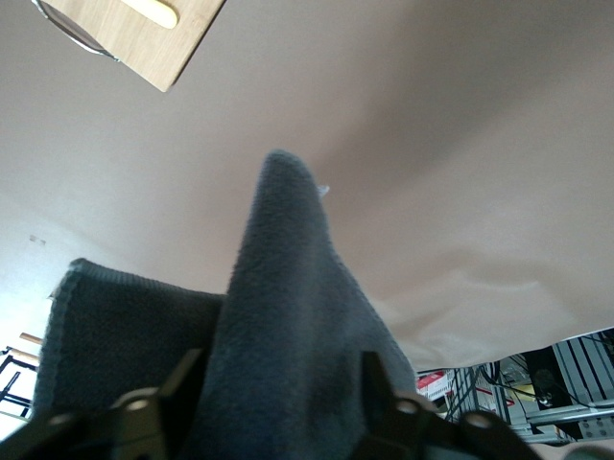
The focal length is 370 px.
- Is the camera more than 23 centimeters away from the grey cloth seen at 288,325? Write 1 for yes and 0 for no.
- 0
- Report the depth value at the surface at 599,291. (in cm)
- 65.5 centimeters
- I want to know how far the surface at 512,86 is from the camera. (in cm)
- 42.3 centimeters
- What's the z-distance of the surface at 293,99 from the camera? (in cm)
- 47.0 centimeters
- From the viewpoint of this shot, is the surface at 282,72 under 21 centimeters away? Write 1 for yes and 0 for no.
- 0
